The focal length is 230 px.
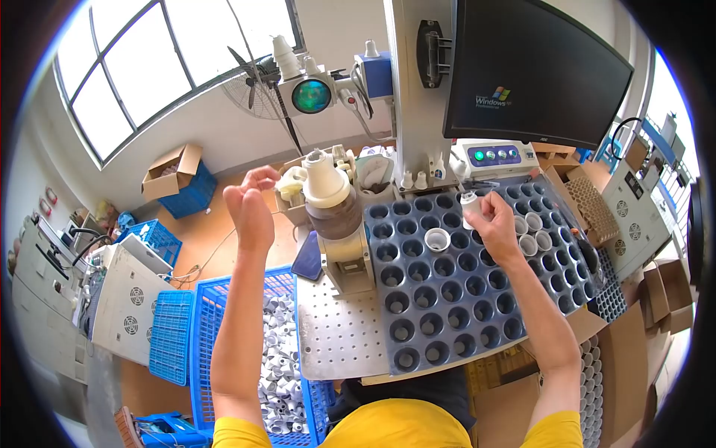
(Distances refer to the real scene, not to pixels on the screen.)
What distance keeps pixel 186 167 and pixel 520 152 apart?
7.768 feet

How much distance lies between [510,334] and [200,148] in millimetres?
2612

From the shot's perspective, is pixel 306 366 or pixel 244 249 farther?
pixel 306 366

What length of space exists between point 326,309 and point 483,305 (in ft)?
1.079

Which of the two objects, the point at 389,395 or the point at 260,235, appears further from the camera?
the point at 389,395

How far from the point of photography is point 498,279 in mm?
407

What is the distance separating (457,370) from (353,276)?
0.345 m

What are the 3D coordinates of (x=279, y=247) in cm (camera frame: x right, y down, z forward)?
(-61.1, 10.6, 172.3)

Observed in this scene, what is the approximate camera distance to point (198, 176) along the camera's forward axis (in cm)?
192.7

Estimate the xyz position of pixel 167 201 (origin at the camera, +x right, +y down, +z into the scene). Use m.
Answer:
(-1.930, -0.337, 1.713)

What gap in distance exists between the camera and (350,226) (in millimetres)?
330

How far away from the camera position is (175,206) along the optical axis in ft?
5.790

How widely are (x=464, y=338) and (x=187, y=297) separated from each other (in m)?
1.417

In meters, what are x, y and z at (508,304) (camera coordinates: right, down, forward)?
(0.313, 0.146, 0.384)

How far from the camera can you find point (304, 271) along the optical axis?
522 mm

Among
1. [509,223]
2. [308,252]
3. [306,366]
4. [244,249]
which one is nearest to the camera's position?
[244,249]

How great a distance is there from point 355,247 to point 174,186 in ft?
6.797

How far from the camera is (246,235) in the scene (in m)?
0.241

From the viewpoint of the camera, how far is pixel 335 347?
1.381 ft

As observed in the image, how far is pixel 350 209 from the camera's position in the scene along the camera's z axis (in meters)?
0.313

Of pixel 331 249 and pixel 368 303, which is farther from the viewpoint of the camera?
pixel 368 303

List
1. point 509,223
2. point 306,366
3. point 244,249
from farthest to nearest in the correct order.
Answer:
point 306,366
point 509,223
point 244,249

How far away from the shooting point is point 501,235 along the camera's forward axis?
302 mm
